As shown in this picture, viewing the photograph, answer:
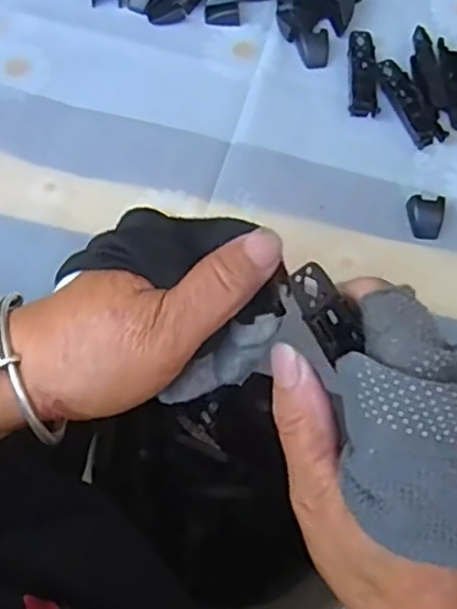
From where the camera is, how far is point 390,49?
42.6 centimetres

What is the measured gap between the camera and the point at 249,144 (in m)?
0.401

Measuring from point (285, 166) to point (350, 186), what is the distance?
3.8 cm

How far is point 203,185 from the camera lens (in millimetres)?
391

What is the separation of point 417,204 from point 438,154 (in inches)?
1.66

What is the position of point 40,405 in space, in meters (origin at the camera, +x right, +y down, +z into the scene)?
(-0.068, 0.036, 0.252)

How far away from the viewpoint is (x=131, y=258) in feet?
0.825

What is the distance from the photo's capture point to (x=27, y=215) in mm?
379

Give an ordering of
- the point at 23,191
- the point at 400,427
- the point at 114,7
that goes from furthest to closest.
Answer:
the point at 114,7 → the point at 23,191 → the point at 400,427

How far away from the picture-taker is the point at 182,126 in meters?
0.406

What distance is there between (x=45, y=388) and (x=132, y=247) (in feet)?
0.194

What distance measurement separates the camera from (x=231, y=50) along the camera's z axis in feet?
1.402

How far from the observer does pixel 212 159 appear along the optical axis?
397mm

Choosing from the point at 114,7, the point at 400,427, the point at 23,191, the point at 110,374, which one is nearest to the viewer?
the point at 400,427

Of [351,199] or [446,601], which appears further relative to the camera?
[351,199]

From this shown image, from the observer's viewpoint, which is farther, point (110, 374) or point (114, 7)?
point (114, 7)

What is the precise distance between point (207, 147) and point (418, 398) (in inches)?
9.08

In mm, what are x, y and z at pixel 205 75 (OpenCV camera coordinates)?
(-14, -141, 421)

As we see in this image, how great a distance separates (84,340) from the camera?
24.4 cm

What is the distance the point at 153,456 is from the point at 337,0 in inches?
17.46

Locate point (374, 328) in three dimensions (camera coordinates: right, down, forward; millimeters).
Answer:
(48, 8, 236)

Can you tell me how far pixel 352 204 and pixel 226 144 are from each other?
0.080 metres

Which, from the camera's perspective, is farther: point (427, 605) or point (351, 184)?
point (351, 184)
